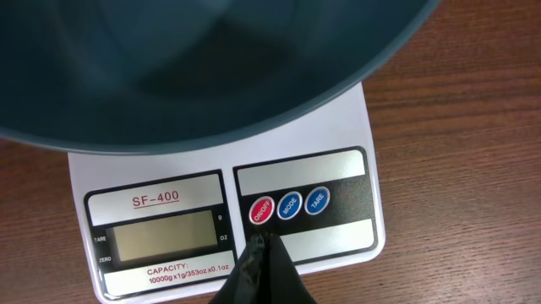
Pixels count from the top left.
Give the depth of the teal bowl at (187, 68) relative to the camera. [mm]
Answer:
121 millimetres
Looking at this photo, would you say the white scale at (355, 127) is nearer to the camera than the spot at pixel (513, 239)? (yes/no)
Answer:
yes
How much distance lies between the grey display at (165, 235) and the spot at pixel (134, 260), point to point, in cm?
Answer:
2.0 centimetres
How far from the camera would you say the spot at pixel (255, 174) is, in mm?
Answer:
139 millimetres
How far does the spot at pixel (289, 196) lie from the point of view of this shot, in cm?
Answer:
14.0 centimetres
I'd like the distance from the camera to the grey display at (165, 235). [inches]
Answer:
5.4 inches
